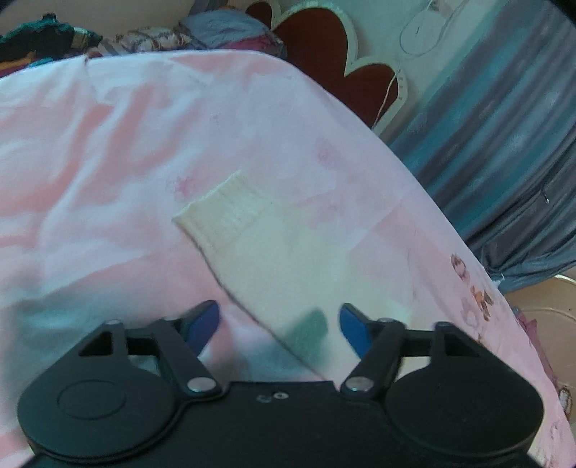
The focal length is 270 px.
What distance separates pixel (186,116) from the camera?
8.0 inches.
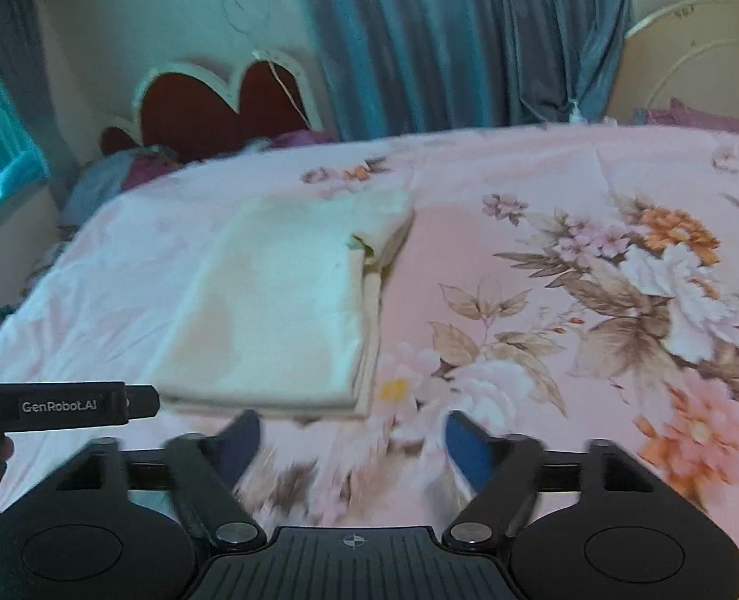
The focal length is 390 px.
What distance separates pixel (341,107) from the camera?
62.6 inches.
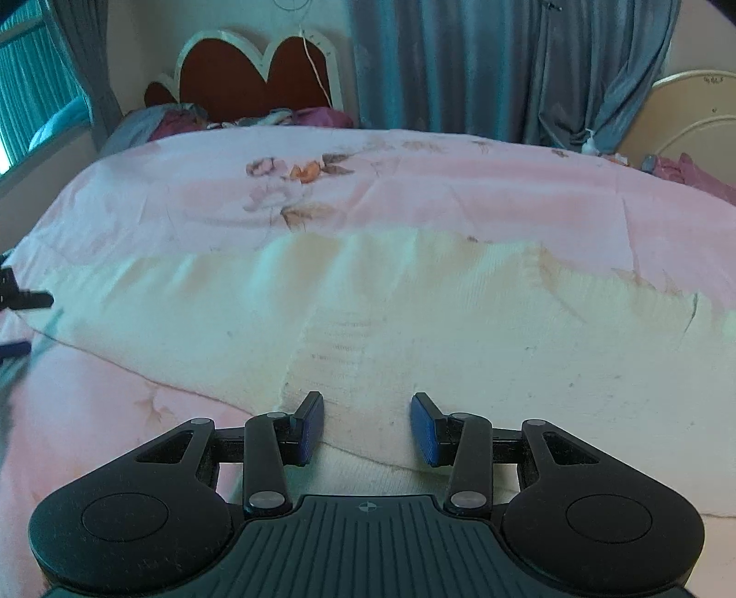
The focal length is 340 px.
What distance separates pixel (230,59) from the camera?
50.9 inches.
